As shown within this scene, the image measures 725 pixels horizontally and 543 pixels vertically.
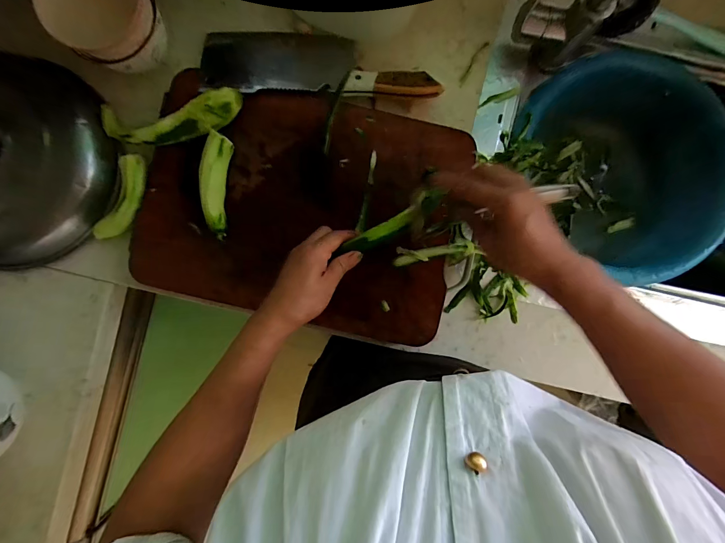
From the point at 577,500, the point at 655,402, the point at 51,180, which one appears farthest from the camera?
the point at 51,180

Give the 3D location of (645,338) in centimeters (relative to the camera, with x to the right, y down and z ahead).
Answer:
(21.7, 5.2, 25.1)

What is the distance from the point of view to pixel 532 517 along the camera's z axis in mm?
156

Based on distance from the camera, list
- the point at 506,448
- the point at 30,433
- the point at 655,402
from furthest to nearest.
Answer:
the point at 30,433
the point at 655,402
the point at 506,448

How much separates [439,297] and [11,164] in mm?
526

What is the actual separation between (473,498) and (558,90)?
51.5cm

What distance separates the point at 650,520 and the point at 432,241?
0.307 m

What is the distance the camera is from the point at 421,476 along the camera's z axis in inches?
6.87

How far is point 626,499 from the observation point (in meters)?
0.156

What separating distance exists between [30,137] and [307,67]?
34.0cm

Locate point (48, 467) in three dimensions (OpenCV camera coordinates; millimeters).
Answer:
(-405, 253, 423)

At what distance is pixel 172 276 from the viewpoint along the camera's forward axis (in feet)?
1.329

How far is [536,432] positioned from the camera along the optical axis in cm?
19.8

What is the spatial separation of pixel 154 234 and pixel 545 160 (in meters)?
0.594

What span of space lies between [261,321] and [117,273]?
0.888 feet

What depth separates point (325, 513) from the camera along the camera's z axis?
16.0 cm

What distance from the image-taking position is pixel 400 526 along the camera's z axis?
0.153m

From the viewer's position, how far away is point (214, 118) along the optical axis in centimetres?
39.0

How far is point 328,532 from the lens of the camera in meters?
0.153

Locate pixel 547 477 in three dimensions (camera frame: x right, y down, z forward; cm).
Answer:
(9.4, 10.5, 16.6)

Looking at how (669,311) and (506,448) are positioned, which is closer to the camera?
(506,448)

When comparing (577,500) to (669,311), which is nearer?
(577,500)

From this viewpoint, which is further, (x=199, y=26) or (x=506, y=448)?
(x=199, y=26)
